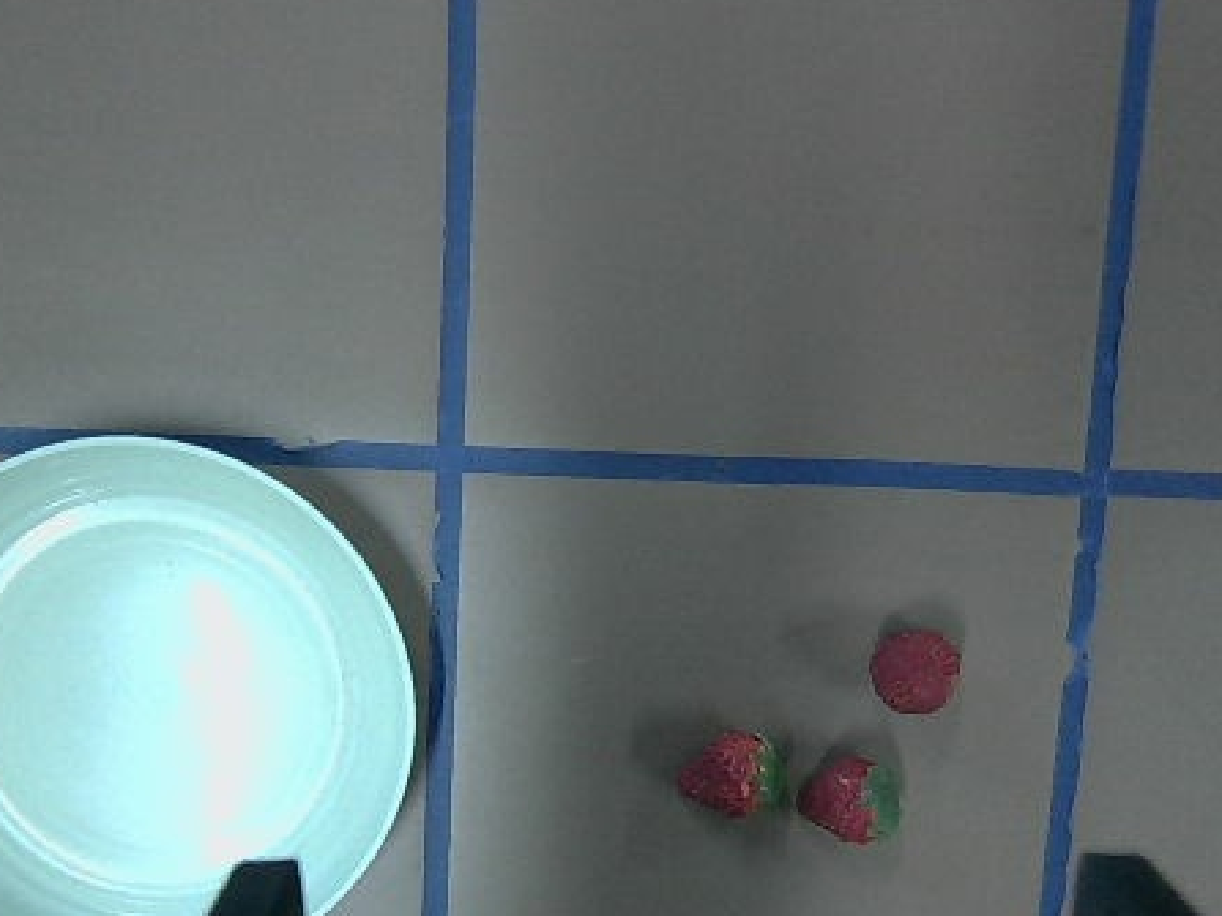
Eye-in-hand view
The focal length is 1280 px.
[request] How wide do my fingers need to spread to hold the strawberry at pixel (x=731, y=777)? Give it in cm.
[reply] I'd estimate 3.0 centimeters.
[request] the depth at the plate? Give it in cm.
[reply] It's roughly 46.6 centimeters from the lens.
